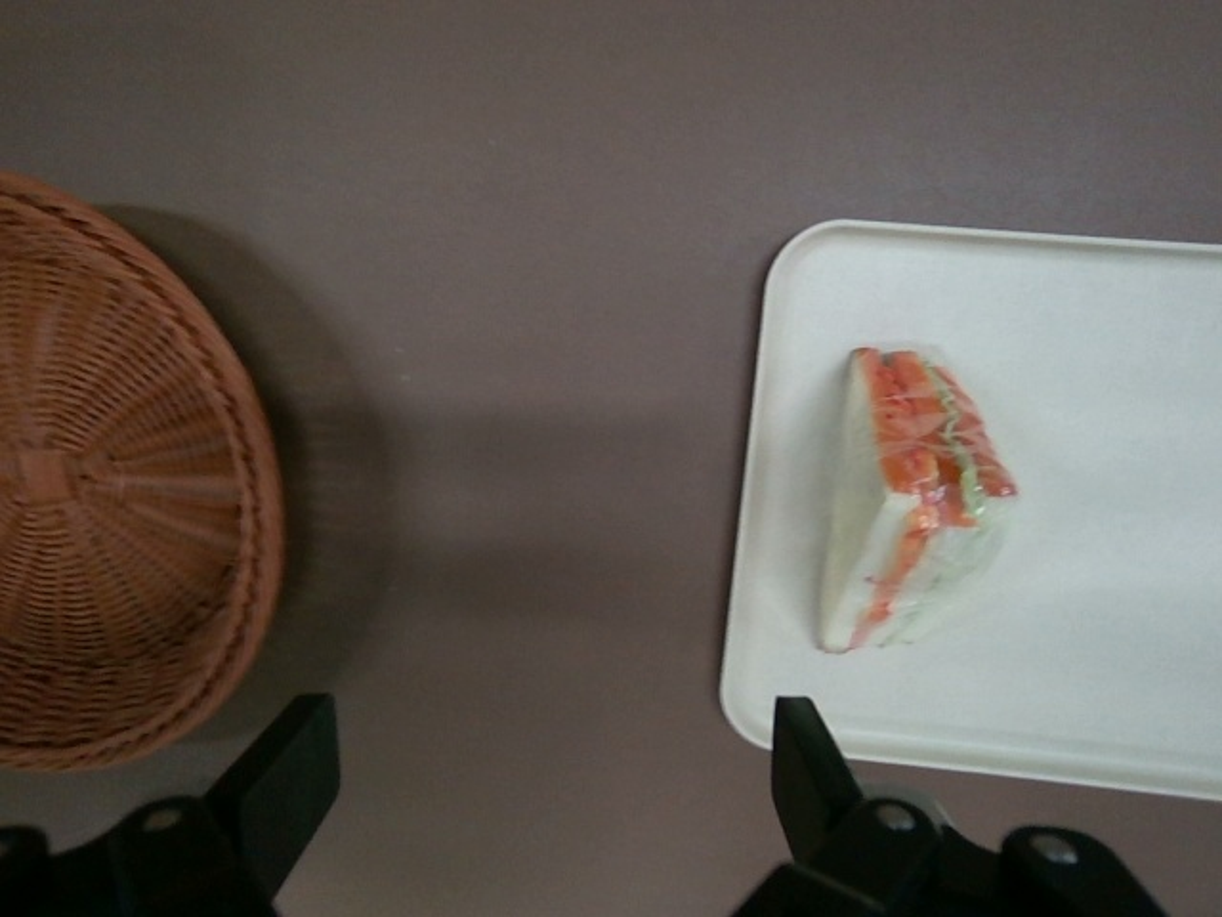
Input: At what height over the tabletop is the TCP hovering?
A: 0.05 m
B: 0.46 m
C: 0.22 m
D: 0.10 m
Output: C
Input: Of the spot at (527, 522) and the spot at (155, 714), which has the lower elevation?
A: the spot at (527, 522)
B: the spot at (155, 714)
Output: A
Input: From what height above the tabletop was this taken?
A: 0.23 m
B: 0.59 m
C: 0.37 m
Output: C
